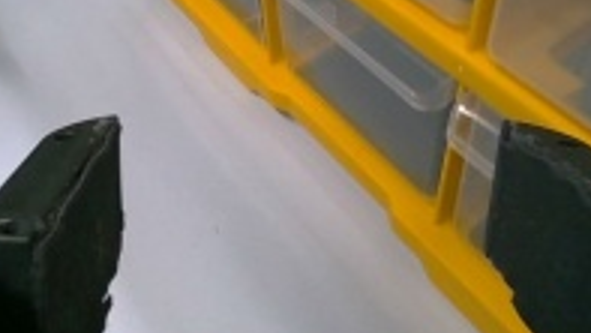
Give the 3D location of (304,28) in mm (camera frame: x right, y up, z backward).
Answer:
(4, 63, -295)

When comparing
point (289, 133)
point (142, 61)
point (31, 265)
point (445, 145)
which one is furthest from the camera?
point (142, 61)

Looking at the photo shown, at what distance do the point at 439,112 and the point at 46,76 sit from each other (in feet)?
0.820

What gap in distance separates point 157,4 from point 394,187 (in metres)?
0.217

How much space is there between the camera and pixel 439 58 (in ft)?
0.692

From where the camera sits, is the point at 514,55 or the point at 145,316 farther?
the point at 145,316

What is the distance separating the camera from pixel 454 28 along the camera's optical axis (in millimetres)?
208

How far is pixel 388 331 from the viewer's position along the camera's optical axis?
0.900 ft

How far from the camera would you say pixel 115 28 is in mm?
404

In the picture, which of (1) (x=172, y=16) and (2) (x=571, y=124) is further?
(1) (x=172, y=16)

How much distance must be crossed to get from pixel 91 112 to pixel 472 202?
0.706ft

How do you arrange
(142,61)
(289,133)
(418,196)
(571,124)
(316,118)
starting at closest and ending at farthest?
(571,124)
(418,196)
(316,118)
(289,133)
(142,61)

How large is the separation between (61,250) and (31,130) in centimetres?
30.9

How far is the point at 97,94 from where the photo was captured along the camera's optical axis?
369mm

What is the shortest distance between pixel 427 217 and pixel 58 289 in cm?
22.1

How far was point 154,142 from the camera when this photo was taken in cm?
34.4

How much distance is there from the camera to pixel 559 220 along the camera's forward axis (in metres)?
0.089

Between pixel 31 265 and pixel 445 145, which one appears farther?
pixel 445 145

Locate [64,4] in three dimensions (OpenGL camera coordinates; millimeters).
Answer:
(-156, 109, -422)

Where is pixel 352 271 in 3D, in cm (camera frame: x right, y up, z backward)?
(2.4, -4.5, -29.1)

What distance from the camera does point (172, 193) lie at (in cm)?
32.3

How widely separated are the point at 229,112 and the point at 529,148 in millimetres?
268

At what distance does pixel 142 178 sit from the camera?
12.97 inches
